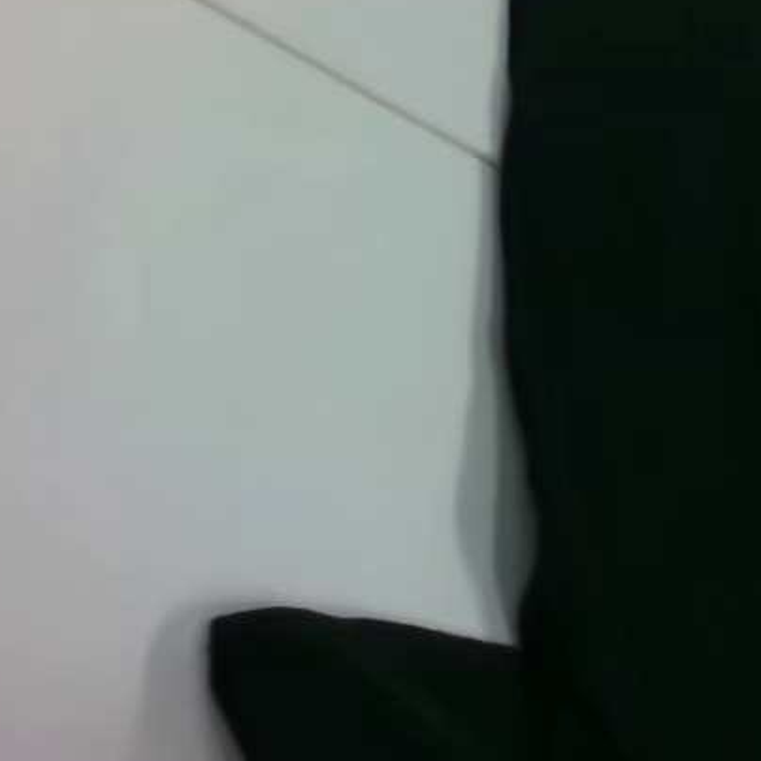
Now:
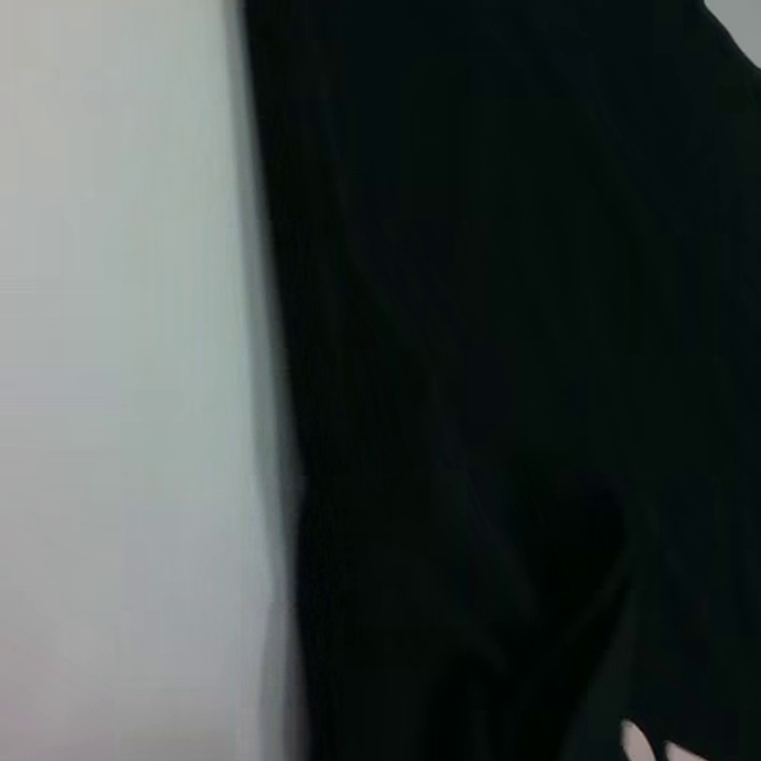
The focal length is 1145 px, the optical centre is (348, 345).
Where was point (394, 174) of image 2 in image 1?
[701, 406]
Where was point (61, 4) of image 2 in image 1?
[402, 362]
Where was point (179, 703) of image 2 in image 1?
out of view
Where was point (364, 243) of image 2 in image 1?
[686, 489]
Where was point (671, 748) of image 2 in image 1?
out of view
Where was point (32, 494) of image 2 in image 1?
out of view
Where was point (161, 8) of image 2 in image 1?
[476, 329]
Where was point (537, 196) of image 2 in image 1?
out of view
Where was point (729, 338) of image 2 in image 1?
out of view
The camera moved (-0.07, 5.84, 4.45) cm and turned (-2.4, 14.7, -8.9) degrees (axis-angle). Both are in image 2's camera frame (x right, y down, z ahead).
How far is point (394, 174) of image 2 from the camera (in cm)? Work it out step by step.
Match in image 1: (701, 406)
Lens distortion: small
Corrected for the turn = (701, 406) rotated by (2.4, -14.7, 8.9) degrees = (388, 386)
Shift in y = 386 - 174 = 212 px
Pixels from centre = 386 - 345 = 41 px
Depth = (focal length · move down - pixels from centre · move ahead) / shift = (1145 · 5.84 - 41 · 4.45) / 212 = (6686.8 - 182.45) / 212 = 6504.35 / 212 = 30.7 cm
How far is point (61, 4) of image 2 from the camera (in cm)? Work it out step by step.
Match in image 1: (402, 362)
Lens distortion: small
Corrected for the turn = (402, 362) rotated by (2.4, -14.7, 8.9) degrees = (106, 299)
Shift in y = 299 - 4 = 295 px
Pixels from centre = 299 - 345 = -46 px
Depth = (focal length · move down - pixels from centre · move ahead) / shift = (1145 · 5.84 - (-46) · 4.45) / 295 = (6686.8 - (-204.7)) / 295 = 6891.5 / 295 = 23.4 cm
